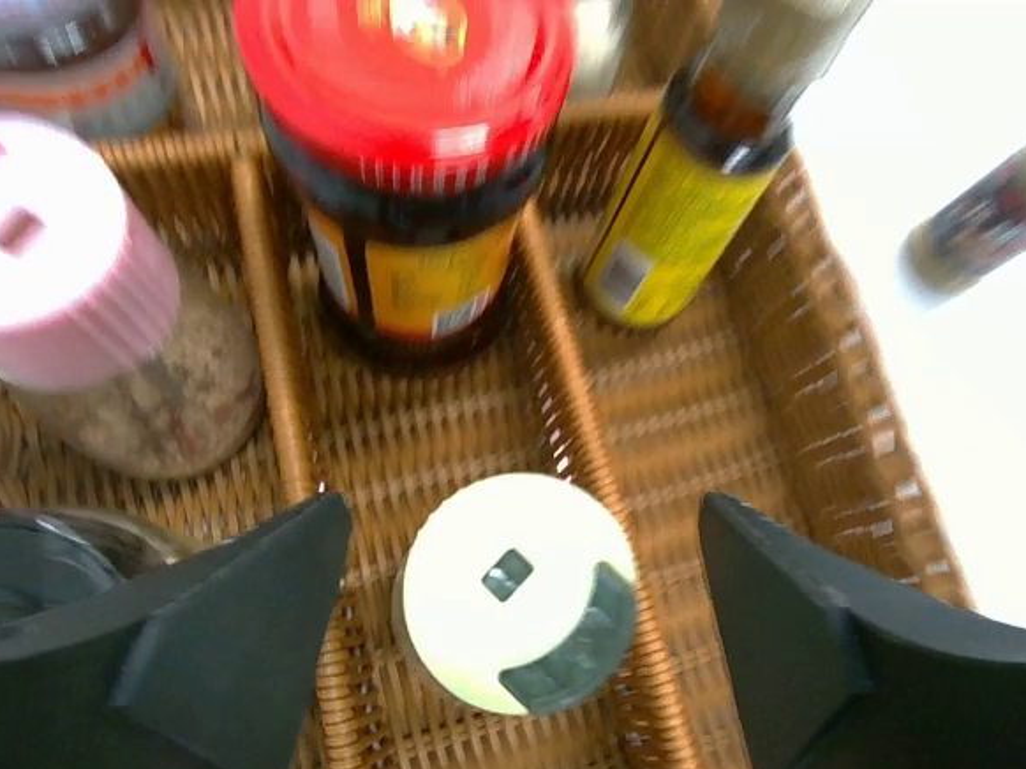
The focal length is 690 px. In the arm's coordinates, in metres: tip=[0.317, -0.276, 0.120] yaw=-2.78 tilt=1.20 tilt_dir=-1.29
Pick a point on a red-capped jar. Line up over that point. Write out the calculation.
Red-capped jar: pixel (406, 124)
Going straight down, the gripper lands at: (520, 509)
Offset right in the image ~ -0.029 m
Offset up in the image ~ 0.064 m
Image right, in the arm's axes = (cos(yaw), sin(yaw)) = (cos(-2.78), sin(-2.78)) = (-0.935, -0.354)
Image up, in the arm's axes = (-sin(yaw), cos(yaw)) = (0.354, -0.935)
Move = offset right * image right + offset up * image up = -0.029 * (-0.935, -0.354) + 0.064 * (0.354, -0.935) = (0.050, -0.050) m
New position = tip + move = (0.317, -0.276) + (0.050, -0.050) = (0.367, -0.326) m
Distance to move = sqrt(0.050**2 + (-0.050)**2) = 0.071 m
Lined up to begin with (within 0.02 m)? 0.071 >= 0.02, so no
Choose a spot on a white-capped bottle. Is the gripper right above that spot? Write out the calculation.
White-capped bottle: pixel (515, 598)
Going straight down, the gripper lands at: (520, 509)
Offset right in the image ~ -0.003 m
Offset up in the image ~ -0.019 m
Image right, in the arm's axes = (cos(yaw), sin(yaw)) = (cos(-2.78), sin(-2.78)) = (-0.935, -0.354)
Image up, in the arm's axes = (-sin(yaw), cos(yaw)) = (0.354, -0.935)
Move = offset right * image right + offset up * image up = -0.003 * (-0.935, -0.354) + (-0.019) * (0.354, -0.935) = (-0.004, 0.019) m
New position = tip + move = (0.317, -0.276) + (-0.004, 0.019) = (0.313, -0.257) m
Distance to move = sqrt((-0.004)**2 + 0.019**2) = 0.019 m
Lined up (within 0.02 m)? 0.019 < 0.02, so yes
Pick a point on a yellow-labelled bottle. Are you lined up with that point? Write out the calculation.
Yellow-labelled bottle: pixel (661, 219)
Going straight down, the gripper lands at: (520, 509)
Offset right in the image ~ 0.045 m
Offset up in the image ~ 0.092 m
Image right, in the arm's axes = (cos(yaw), sin(yaw)) = (cos(-2.78), sin(-2.78)) = (-0.935, -0.354)
Image up, in the arm's axes = (-sin(yaw), cos(yaw)) = (0.354, -0.935)
Move = offset right * image right + offset up * image up = 0.045 * (-0.935, -0.354) + 0.092 * (0.354, -0.935) = (-0.010, -0.102) m
New position = tip + move = (0.317, -0.276) + (-0.010, -0.102) = (0.307, -0.378) m
Distance to move = sqrt((-0.010)**2 + (-0.102)**2) = 0.102 m
Lined up (within 0.02 m)? 0.102 >= 0.02, so no
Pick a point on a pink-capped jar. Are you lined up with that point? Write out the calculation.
Pink-capped jar: pixel (71, 265)
Going straight down, the gripper lands at: (520, 509)
Offset right in the image ~ -0.094 m
Offset up in the image ~ 0.044 m
Image right, in the arm's axes = (cos(yaw), sin(yaw)) = (cos(-2.78), sin(-2.78)) = (-0.935, -0.354)
Image up, in the arm's axes = (-sin(yaw), cos(yaw)) = (0.354, -0.935)
Move = offset right * image right + offset up * image up = -0.094 * (-0.935, -0.354) + 0.044 * (0.354, -0.935) = (0.103, -0.008) m
New position = tip + move = (0.317, -0.276) + (0.103, -0.008) = (0.420, -0.284) m
Distance to move = sqrt(0.103**2 + (-0.008)**2) = 0.103 m
Lined up (within 0.02 m)? 0.103 >= 0.02, so no
